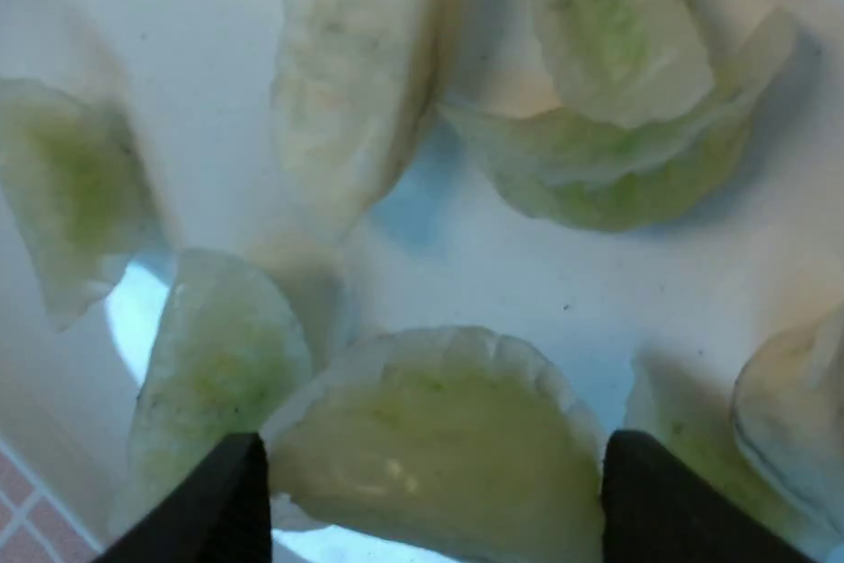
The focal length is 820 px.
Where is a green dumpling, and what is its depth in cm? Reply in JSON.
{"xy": [435, 447], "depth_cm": 11.1}
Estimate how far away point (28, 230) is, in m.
0.174
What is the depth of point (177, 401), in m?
0.167
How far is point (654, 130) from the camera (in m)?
0.135
